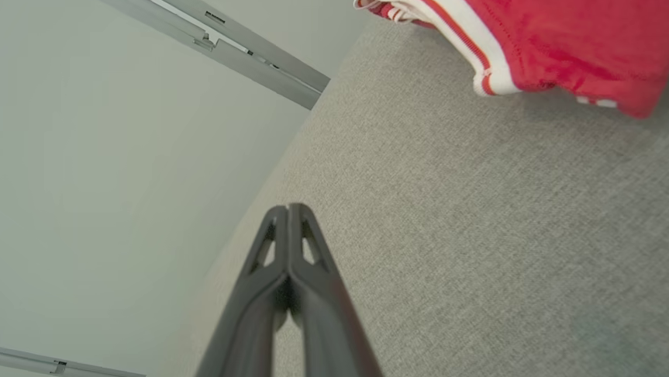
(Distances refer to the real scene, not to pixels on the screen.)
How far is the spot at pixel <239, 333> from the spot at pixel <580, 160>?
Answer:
Close to 16.3 cm.
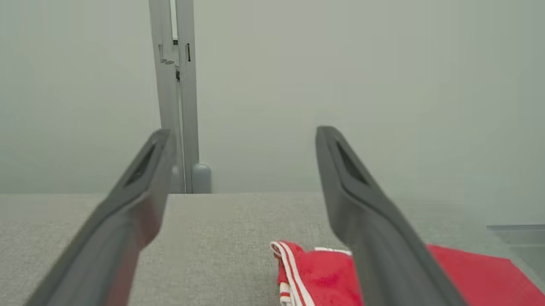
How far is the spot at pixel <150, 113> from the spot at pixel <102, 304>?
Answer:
Close to 67.2 cm.
